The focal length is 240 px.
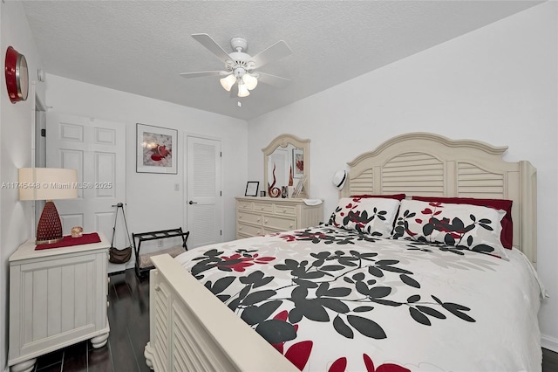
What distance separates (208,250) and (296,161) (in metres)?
2.46

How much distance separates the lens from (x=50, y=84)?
298 centimetres

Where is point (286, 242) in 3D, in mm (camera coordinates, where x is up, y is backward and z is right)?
(-420, -1797, 55)

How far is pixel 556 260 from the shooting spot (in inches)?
70.0

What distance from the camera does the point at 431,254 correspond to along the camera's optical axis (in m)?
1.49

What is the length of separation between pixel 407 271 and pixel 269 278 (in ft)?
2.22

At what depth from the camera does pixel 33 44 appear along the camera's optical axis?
226 cm

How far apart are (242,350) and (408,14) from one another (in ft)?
8.21

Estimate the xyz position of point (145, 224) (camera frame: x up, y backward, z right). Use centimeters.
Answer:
(-59, -367, -204)

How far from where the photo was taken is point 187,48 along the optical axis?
2367 mm

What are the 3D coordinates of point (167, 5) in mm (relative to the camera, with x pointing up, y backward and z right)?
(1372, -1831, -847)

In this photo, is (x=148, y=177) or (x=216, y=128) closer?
(x=148, y=177)

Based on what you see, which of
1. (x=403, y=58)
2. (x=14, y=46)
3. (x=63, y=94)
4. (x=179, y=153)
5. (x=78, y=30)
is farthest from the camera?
(x=179, y=153)

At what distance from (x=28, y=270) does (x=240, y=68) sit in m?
2.09

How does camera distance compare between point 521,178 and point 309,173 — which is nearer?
point 521,178

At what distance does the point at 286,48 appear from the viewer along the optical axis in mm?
1751

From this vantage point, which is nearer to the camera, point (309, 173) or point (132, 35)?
point (132, 35)

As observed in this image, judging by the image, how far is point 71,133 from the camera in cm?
303

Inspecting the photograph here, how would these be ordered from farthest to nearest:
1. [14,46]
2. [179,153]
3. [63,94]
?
[179,153]
[63,94]
[14,46]

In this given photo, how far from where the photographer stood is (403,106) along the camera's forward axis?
8.49 feet

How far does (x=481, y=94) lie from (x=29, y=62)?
155 inches

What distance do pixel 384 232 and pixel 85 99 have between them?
3991 millimetres

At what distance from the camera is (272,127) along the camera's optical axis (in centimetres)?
432
